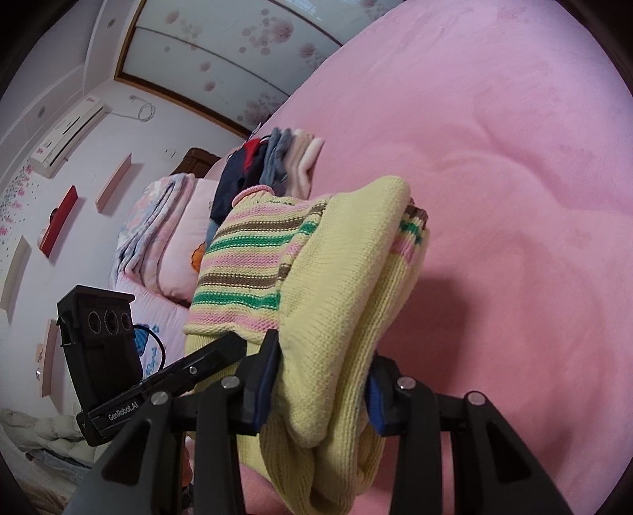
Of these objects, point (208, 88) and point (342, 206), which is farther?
point (208, 88)

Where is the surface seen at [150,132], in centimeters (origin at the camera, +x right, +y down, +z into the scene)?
(-151.0, -125.8, 150.2)

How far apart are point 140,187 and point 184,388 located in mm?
1955

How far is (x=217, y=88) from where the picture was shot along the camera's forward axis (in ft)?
5.555

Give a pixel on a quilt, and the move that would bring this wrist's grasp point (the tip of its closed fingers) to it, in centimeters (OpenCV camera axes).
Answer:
(166,234), offset (-63.9, -19.7, 73.7)

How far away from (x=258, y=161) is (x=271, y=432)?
485 mm

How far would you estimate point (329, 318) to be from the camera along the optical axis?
3.30 inches

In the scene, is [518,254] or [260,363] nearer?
[260,363]

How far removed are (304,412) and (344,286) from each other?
48mm

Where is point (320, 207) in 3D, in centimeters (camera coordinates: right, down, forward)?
(0.1, -3.9, 14.2)

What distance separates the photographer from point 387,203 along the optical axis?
106mm

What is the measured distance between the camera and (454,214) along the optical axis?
186mm

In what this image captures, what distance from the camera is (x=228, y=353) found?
0.121 m

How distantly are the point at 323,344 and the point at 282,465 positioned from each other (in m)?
0.055

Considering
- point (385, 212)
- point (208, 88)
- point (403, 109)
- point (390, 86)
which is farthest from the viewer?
point (208, 88)

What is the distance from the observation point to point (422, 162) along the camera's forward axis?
24.3 centimetres

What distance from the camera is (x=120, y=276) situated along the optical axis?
0.690m

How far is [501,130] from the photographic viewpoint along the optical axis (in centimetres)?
16.3
